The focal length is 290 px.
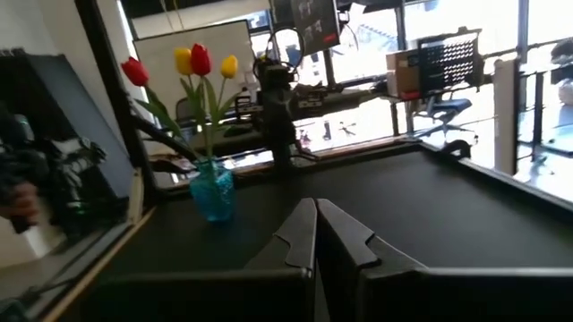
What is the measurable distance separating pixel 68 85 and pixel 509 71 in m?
3.944

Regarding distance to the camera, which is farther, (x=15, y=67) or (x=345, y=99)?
(x=15, y=67)

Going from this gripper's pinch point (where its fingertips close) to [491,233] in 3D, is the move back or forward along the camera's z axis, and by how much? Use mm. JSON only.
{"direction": "forward", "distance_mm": 281}

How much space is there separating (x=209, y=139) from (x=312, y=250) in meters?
0.543

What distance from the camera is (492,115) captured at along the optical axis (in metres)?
2.325

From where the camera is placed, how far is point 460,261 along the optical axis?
35.2 cm

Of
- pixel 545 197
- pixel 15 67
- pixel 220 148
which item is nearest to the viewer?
pixel 545 197

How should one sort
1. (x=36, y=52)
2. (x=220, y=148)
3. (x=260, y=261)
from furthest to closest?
1. (x=36, y=52)
2. (x=220, y=148)
3. (x=260, y=261)

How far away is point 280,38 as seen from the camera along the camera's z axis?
142.95 inches

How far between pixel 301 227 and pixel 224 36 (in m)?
3.591

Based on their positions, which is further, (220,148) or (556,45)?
(556,45)

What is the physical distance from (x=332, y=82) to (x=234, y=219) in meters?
1.132

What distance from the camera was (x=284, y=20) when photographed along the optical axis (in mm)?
3587

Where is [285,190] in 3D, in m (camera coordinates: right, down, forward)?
(-0.015, 0.069, 0.692)

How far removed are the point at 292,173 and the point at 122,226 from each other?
424 millimetres

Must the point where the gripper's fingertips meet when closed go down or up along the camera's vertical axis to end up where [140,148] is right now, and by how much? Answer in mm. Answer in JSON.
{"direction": "up", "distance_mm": 49}

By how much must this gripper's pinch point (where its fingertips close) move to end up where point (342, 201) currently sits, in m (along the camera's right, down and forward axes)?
(0.090, 0.062, 0.464)

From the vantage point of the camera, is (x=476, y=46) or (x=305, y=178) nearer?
(x=305, y=178)

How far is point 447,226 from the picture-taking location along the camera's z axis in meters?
0.425

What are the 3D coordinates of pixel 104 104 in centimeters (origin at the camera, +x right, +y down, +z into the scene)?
(-210.3, -63.8, 323.8)

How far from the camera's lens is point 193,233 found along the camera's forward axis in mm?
567

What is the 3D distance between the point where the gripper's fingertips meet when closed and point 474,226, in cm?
40.1

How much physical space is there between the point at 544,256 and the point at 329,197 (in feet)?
1.134

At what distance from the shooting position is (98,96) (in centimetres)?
321.4

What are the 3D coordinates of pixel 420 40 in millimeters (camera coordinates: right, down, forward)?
(982, -917, 2202)

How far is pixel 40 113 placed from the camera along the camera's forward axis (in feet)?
8.598

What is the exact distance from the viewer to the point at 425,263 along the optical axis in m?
0.362
